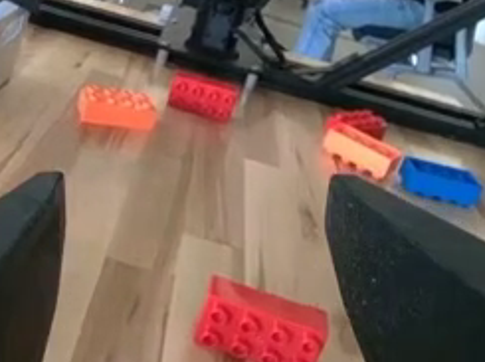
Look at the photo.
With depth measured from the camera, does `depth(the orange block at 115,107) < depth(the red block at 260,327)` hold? no
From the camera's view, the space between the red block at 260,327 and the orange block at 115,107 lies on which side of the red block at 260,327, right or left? left
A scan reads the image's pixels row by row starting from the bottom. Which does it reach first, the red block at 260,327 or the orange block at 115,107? the red block
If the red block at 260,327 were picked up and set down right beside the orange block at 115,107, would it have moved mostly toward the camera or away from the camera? away from the camera
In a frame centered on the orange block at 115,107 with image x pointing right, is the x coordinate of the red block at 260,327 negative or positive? positive
